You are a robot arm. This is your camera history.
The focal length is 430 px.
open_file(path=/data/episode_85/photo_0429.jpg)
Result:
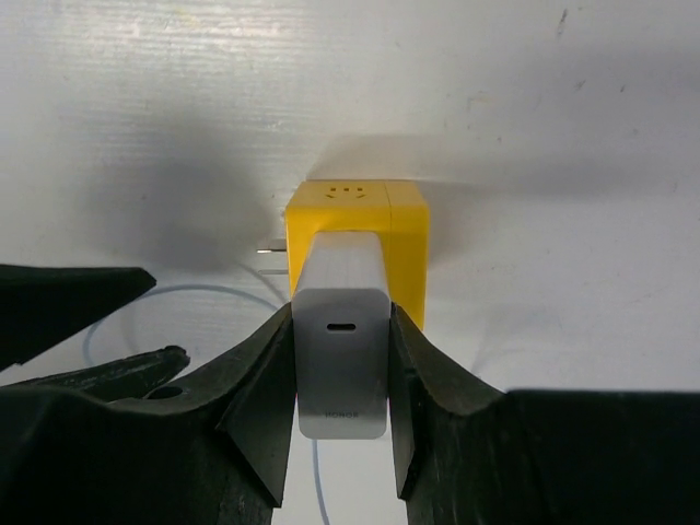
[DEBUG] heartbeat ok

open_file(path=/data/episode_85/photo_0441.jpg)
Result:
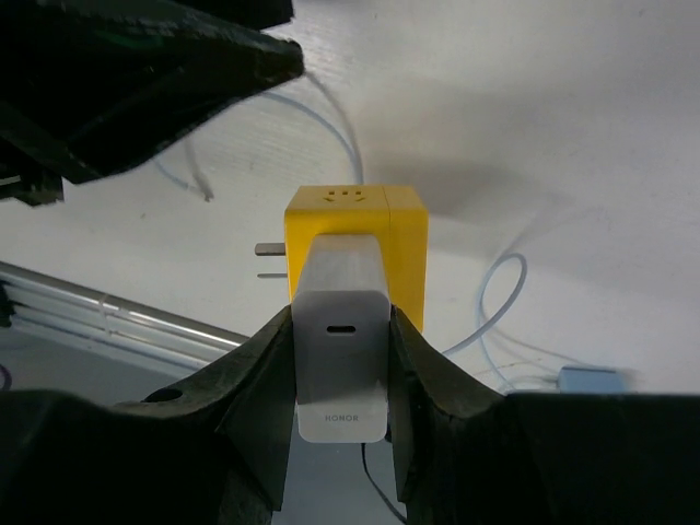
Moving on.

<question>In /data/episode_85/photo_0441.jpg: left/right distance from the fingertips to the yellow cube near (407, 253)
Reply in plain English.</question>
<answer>It comes to 25 millimeters right.</answer>
